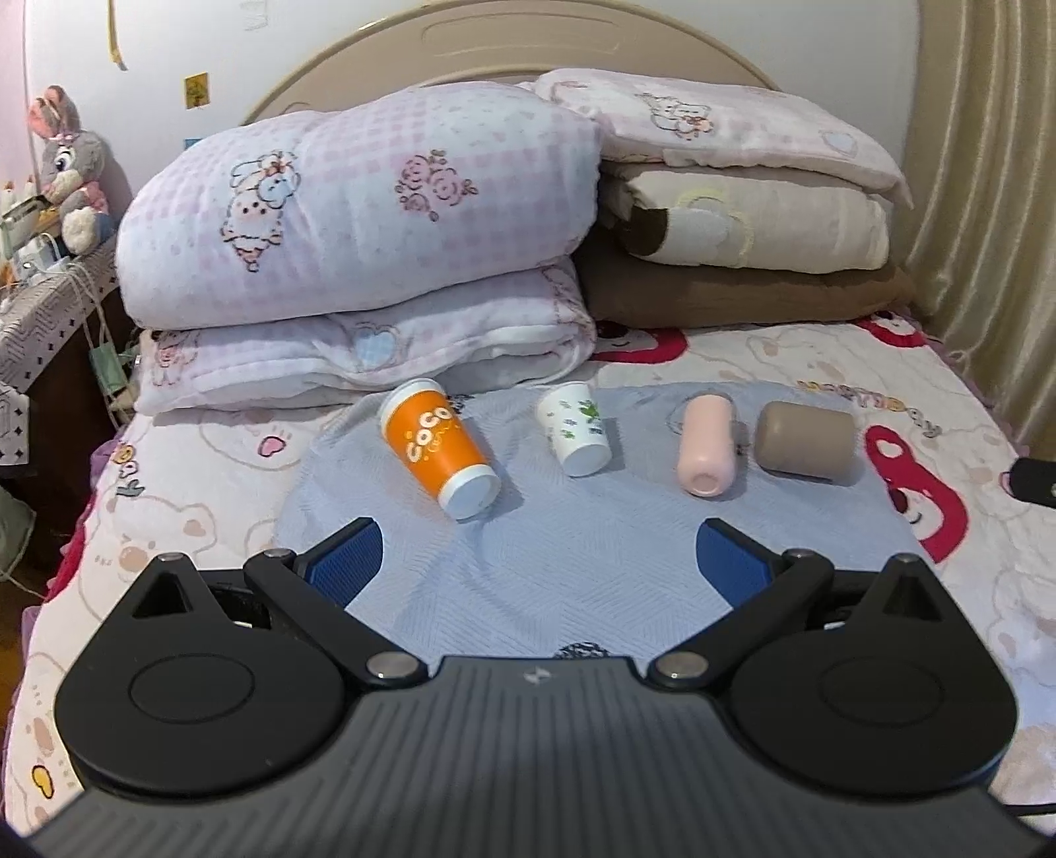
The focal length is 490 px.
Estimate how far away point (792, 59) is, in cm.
82.0
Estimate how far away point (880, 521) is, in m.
0.431
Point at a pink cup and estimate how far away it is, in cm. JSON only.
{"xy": [705, 468], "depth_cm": 44.9}
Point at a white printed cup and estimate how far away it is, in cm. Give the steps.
Location: (569, 418)
Edges: (556, 387), (595, 472)
Size in the image = √((595 - 556)² + (472 - 387)²) = 94 px
Physical size ≈ 9.6 cm
Distance = focal length · physical size / size in the image = 490 · 9.6 / 94 = 50.0 cm
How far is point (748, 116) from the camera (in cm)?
59.2
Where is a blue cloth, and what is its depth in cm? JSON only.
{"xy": [569, 561], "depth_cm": 42.7}
